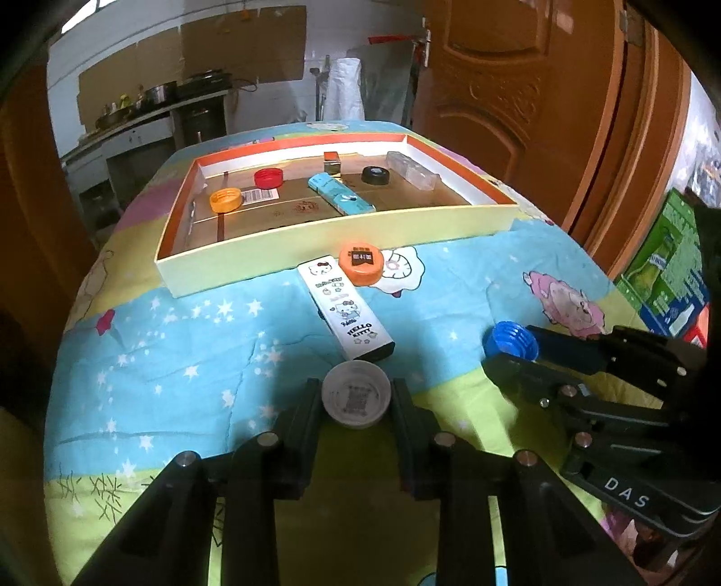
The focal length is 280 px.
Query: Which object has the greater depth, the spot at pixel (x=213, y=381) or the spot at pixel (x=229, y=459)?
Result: the spot at pixel (x=213, y=381)
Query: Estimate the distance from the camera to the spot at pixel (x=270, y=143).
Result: around 0.292 meters
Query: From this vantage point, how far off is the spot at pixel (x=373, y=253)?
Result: around 0.178 meters
